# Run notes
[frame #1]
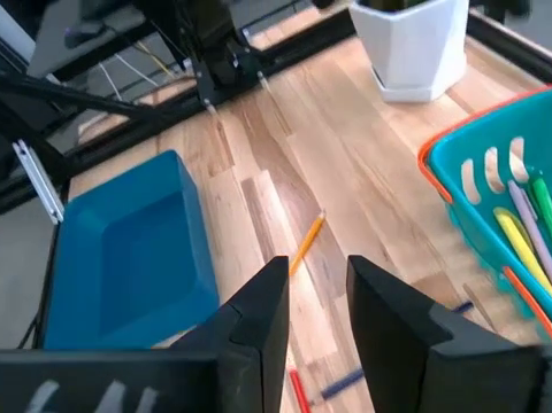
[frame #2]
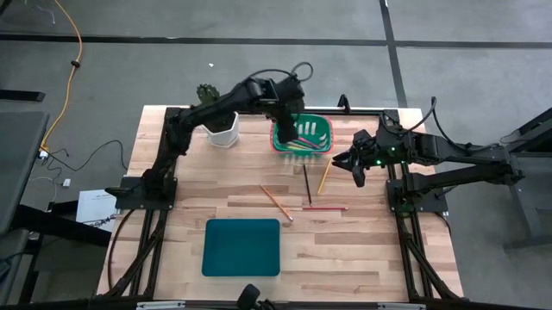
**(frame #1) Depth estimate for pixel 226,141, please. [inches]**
24.6in.

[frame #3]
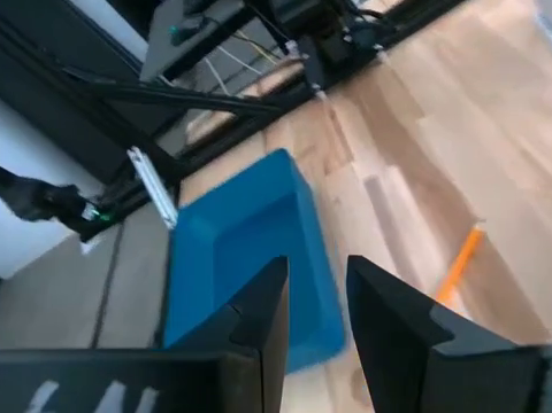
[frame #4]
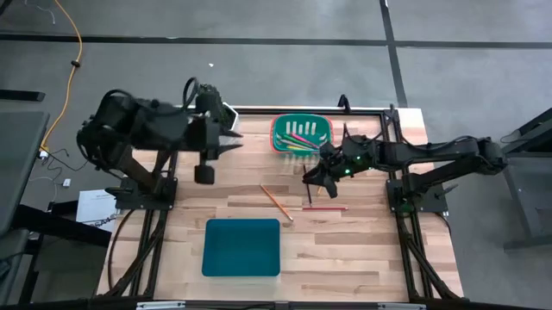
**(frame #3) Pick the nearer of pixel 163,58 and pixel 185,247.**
Pixel 185,247.

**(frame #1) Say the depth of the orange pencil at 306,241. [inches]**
17.4in.

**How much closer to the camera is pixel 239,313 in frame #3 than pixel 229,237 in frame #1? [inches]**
16.8in.

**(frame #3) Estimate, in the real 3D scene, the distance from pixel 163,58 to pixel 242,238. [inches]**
28.8in.

